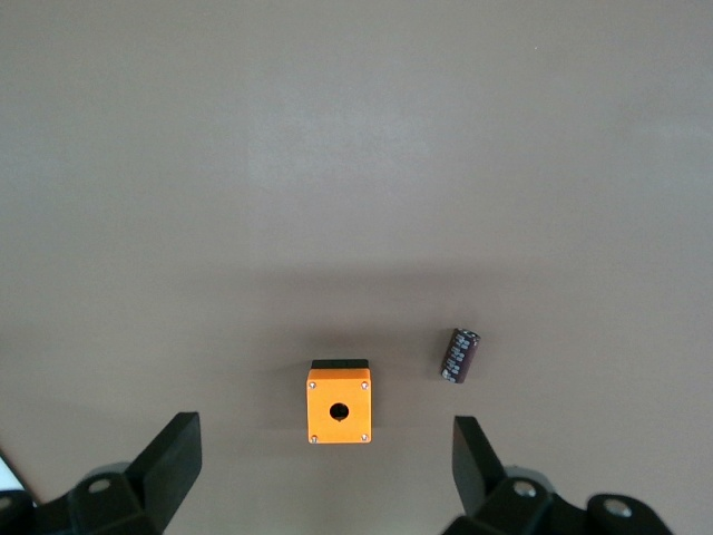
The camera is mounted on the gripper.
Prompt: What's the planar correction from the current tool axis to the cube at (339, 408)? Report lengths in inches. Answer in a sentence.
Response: It's 0.4in to the left and 5.7in down in the gripper's frame.

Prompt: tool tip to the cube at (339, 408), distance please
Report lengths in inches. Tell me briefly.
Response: 14.2in in a straight line.

